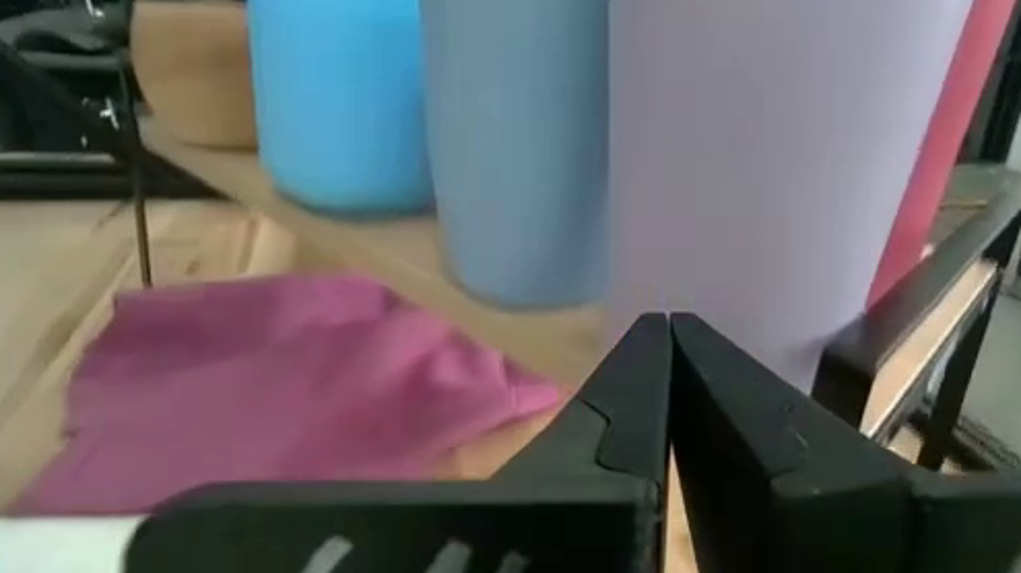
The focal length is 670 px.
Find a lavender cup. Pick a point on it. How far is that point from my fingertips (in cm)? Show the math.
Where the fingertips would meet: at (677, 339), depth ≈ 10.9 cm
Lavender cup: at (784, 81), depth ≈ 12.7 cm
Ahead = object depth − fingertip depth = 12.7 − 10.9 = 1.8 cm
Right of the fingertips ≈ 2.2 cm
Down from the fingertips ≈ -4.6 cm
Straight-line distance = √(ahead² + right² + down²) = √(1.8² + 2.2² + (-4.6)²) = 5.4 cm
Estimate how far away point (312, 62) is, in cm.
23.5
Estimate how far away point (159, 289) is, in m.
0.426
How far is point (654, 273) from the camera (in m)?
0.153
